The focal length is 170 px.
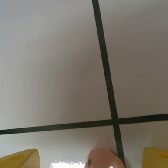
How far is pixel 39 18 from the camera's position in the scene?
0.384 feet

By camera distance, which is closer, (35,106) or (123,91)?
(123,91)

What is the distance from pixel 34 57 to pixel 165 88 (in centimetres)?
8.6

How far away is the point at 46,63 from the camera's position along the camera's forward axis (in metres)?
0.118

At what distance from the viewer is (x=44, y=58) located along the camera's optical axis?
0.118 metres

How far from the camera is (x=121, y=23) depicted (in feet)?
0.330

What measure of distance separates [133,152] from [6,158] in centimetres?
7.1

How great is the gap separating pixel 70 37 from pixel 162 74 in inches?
2.34

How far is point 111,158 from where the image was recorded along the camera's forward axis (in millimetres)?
105

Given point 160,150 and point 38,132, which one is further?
point 38,132

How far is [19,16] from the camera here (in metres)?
0.122

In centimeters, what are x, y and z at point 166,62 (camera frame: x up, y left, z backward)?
(1.2, -4.6, -9.4)

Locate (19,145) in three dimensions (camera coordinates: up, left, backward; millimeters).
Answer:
(-47, 49, -129)

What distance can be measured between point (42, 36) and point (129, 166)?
0.101m

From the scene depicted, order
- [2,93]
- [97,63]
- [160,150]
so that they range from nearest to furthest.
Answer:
[160,150]
[97,63]
[2,93]

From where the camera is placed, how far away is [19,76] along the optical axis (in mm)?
125

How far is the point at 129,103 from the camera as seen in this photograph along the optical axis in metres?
0.102
